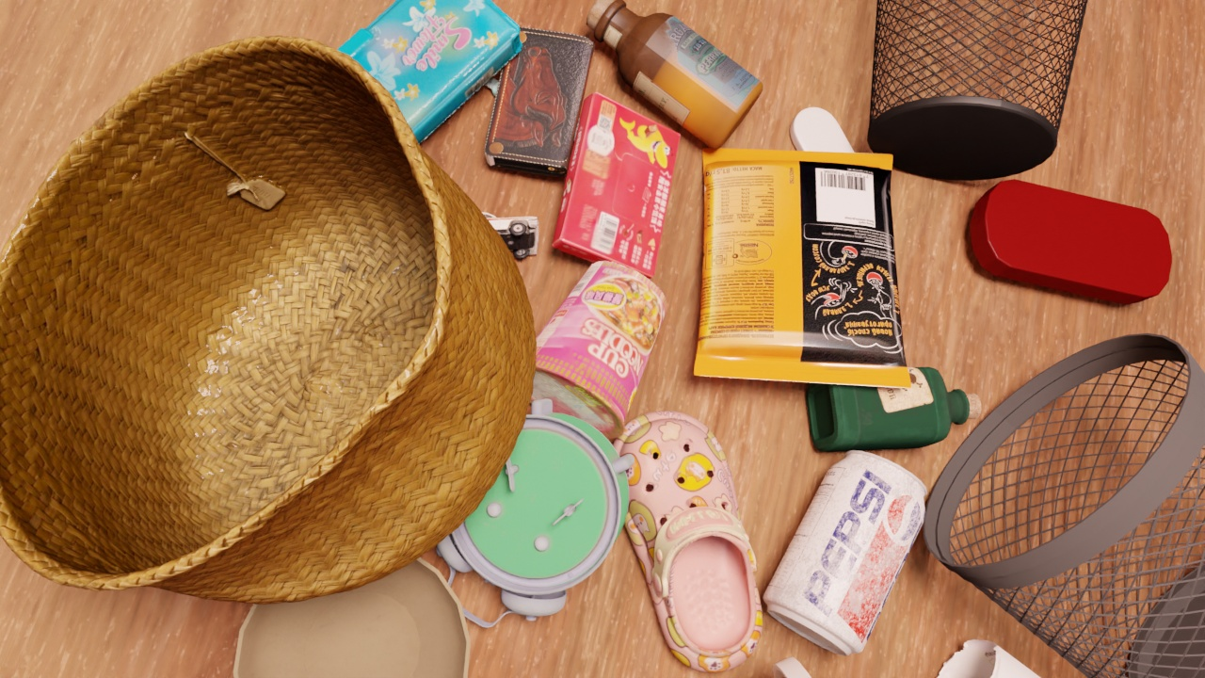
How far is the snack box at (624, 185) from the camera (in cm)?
70.5
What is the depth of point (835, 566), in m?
0.608
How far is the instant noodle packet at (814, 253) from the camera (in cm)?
69.7
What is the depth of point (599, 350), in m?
0.606
